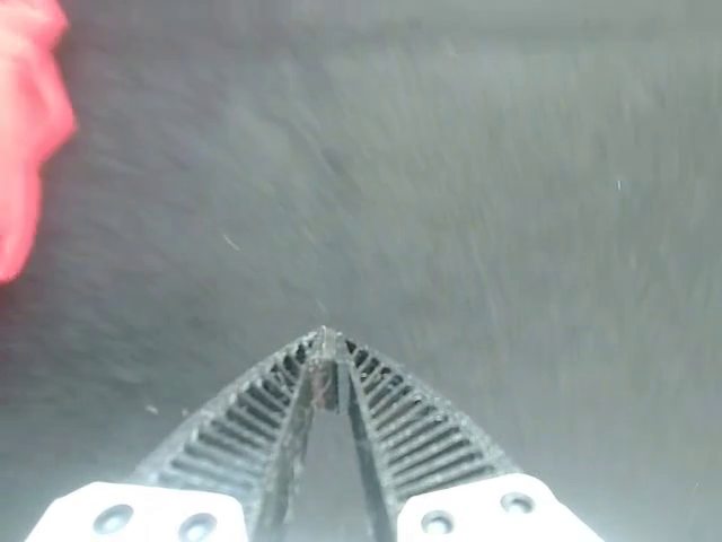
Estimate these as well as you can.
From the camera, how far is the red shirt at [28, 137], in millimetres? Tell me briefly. Seen from the camera, the red shirt at [28, 137] lies at a depth of 165 millimetres.
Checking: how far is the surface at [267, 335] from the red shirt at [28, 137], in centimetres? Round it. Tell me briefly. Going straight from the surface at [267, 335] to the red shirt at [28, 137] covers 10 centimetres.
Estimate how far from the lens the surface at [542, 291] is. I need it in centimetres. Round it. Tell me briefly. From where the picture was taken, the surface at [542, 291] is about 21 centimetres away.
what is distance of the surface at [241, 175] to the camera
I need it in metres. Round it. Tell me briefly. The surface at [241, 175] lies at roughly 0.18 metres from the camera.
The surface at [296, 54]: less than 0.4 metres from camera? yes
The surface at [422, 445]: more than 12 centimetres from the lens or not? no
